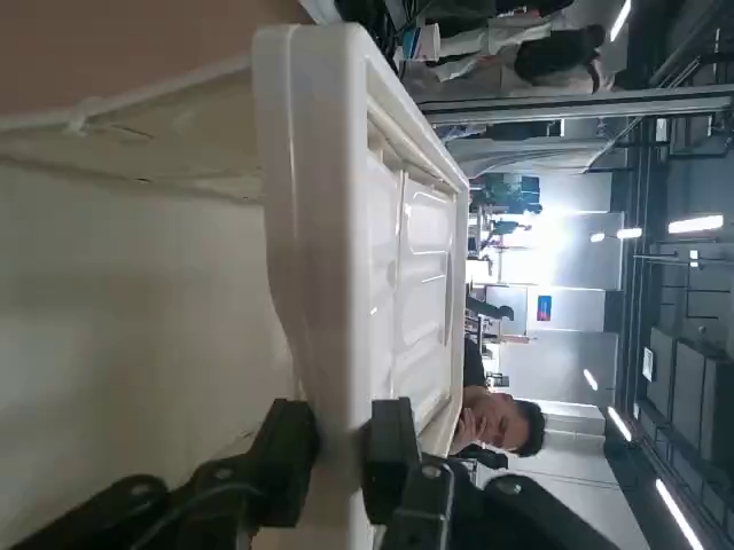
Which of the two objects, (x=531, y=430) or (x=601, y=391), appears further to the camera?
(x=601, y=391)

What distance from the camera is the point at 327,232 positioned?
113 millimetres

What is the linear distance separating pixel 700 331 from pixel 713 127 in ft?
7.449

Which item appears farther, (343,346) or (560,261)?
(560,261)

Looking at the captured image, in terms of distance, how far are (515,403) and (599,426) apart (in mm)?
5291

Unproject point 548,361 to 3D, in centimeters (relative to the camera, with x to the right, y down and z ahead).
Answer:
(243.3, 111.8, 603.7)

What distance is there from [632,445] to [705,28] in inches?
185.93

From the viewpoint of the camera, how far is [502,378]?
242.61 inches

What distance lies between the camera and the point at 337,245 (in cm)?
11.3

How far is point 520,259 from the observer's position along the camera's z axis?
6132 millimetres

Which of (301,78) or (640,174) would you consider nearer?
(301,78)

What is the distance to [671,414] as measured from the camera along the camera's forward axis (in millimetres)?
5323

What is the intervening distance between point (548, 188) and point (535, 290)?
143.7cm

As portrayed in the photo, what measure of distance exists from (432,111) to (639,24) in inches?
214.70

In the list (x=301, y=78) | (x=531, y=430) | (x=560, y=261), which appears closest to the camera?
(x=301, y=78)

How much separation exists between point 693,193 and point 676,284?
1129 millimetres

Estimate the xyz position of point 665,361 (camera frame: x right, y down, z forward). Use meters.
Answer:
(3.652, 1.013, 5.441)

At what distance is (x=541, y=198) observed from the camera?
615.3cm

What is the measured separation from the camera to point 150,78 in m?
0.348

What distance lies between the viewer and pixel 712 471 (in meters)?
4.565

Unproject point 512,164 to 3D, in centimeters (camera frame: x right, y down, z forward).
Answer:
(204.6, -167.1, 640.0)

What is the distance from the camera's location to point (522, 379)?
6.110 meters

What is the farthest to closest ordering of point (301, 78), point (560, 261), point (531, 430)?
point (560, 261)
point (531, 430)
point (301, 78)
